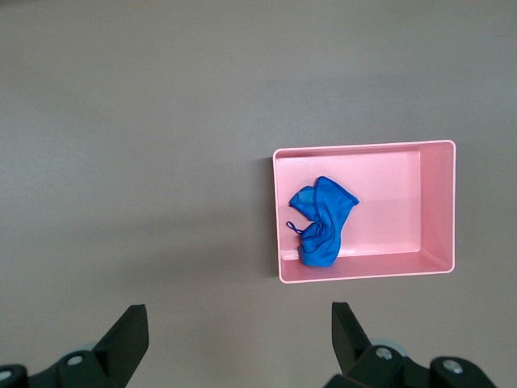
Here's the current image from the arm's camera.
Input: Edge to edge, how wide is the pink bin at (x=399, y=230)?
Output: 33.2 centimeters
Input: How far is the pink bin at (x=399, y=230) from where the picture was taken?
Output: 65.5 centimeters
